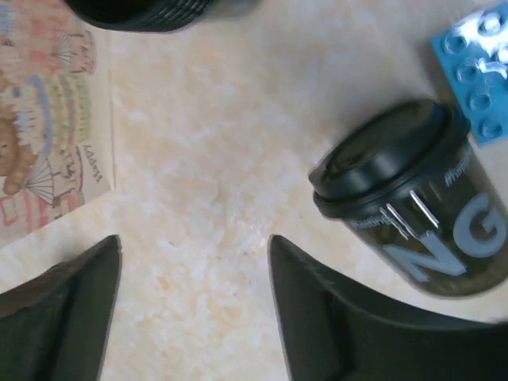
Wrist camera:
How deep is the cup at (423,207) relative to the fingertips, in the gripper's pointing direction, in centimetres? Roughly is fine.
2 centimetres
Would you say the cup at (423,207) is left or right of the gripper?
Right
